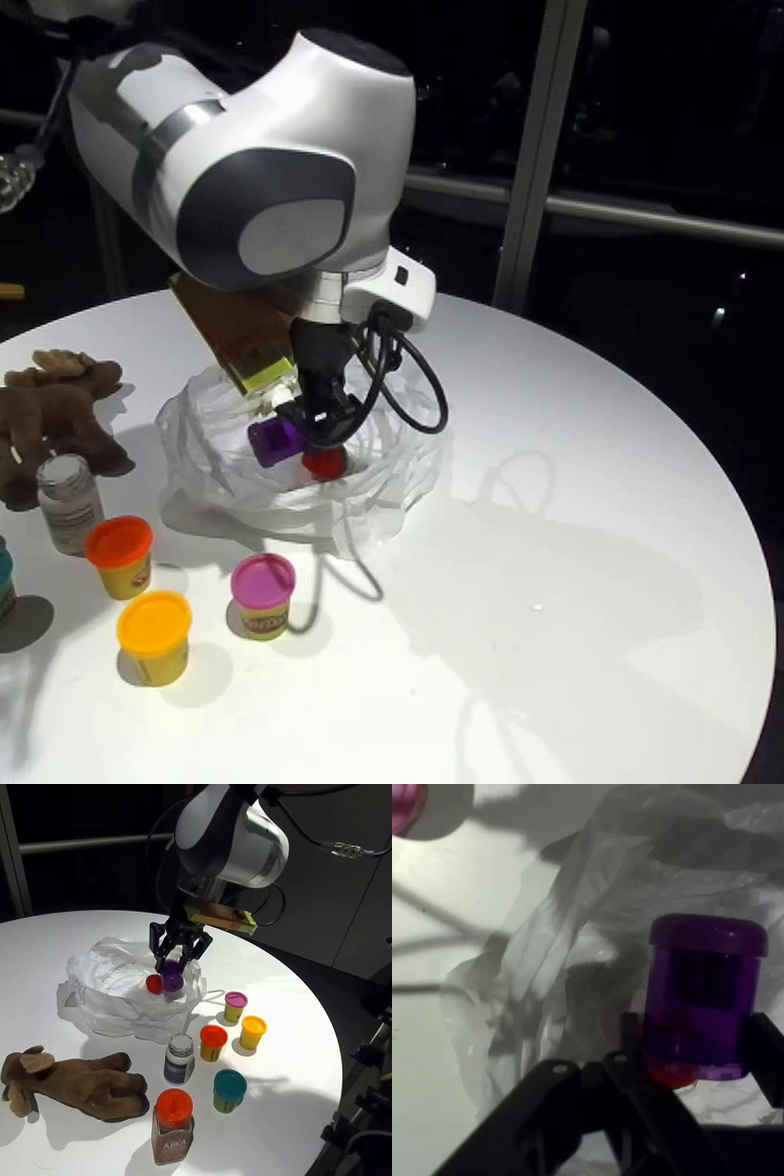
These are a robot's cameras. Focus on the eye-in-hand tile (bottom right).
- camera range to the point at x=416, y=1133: 25.0 cm.
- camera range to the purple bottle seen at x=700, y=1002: 14.1 cm.
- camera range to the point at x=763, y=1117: 28.9 cm.
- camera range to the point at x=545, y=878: 21.4 cm.
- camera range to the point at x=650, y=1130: 8.5 cm.
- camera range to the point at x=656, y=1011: 15.0 cm.
